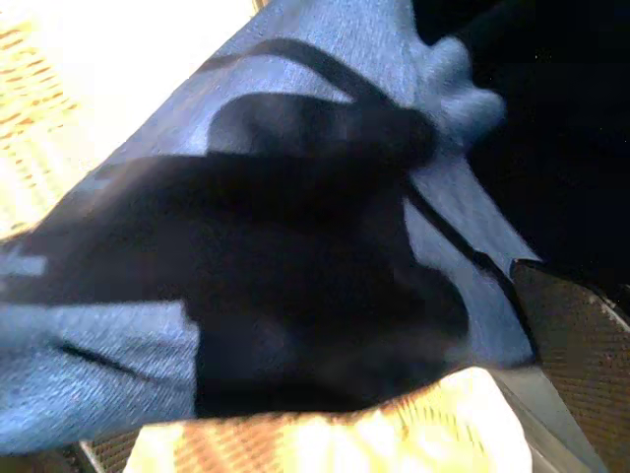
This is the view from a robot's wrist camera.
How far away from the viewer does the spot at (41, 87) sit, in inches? Close to 6.6 inches.
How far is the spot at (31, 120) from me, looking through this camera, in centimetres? I'd estimate 17.2 centimetres.
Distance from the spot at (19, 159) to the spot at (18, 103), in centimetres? Close to 2.5 centimetres.
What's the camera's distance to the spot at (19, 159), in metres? The camera is 0.175 metres from the spot at (19, 159).
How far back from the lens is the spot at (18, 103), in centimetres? I'd say 16.8 centimetres.
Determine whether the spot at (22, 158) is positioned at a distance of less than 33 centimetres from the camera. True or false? True
